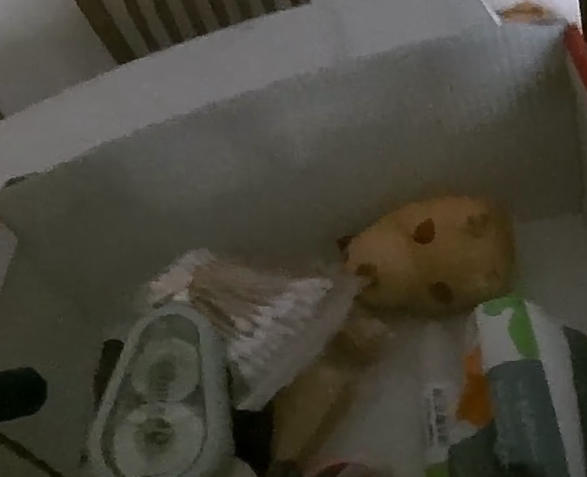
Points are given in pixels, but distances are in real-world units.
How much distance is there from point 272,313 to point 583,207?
0.504 feet

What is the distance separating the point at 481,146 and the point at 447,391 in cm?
10.5

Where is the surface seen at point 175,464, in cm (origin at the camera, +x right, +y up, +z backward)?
(-4.1, -7.3, -20.5)

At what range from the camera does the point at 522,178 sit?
0.28m

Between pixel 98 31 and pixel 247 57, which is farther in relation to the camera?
pixel 98 31

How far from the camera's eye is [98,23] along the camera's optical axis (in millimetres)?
1223

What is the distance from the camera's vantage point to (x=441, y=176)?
0.923 feet

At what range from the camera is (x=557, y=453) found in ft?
0.54

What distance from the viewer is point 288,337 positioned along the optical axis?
0.794 feet

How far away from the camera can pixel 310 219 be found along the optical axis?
11.83 inches

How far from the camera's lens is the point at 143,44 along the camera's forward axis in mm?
1292

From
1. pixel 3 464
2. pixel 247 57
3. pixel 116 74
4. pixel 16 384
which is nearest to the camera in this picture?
pixel 16 384

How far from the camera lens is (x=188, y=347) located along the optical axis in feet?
0.78

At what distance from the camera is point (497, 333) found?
0.645 ft

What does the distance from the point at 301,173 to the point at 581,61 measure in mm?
127

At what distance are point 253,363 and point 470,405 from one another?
79mm

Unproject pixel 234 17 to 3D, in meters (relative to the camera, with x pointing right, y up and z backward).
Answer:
(-0.127, 0.438, -1.236)

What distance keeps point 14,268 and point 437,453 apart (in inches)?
8.60

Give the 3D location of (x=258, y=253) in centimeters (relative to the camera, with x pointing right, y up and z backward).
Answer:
(-1.7, -0.7, -31.4)

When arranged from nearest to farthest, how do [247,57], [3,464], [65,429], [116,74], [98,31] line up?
[3,464] → [65,429] → [247,57] → [116,74] → [98,31]

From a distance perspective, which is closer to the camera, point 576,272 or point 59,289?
point 576,272

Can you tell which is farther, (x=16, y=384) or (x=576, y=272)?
(x=576, y=272)

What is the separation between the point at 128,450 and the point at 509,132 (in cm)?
19.5
